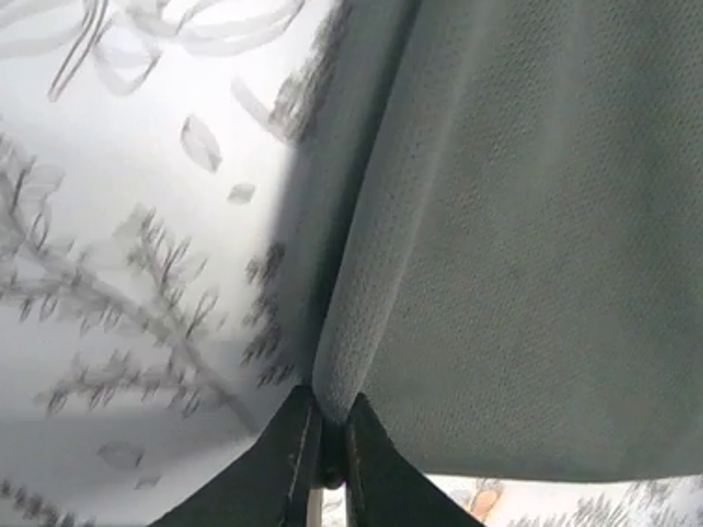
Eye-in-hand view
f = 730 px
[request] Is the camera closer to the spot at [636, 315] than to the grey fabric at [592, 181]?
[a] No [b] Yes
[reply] a
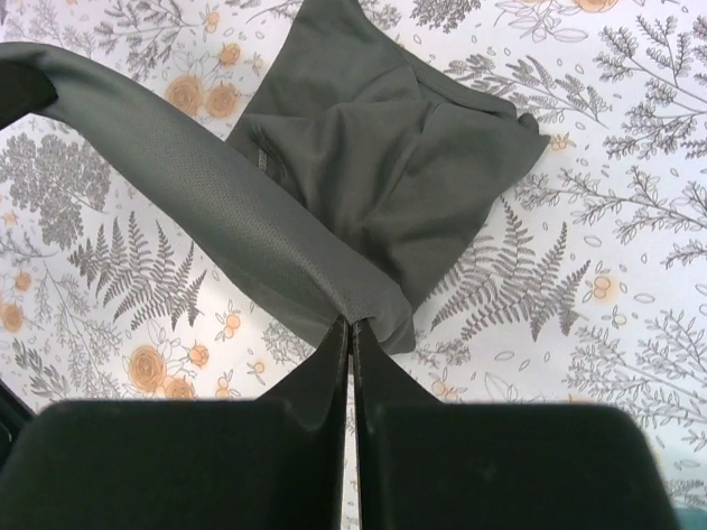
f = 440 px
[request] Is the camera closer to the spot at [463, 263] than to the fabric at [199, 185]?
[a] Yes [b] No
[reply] b
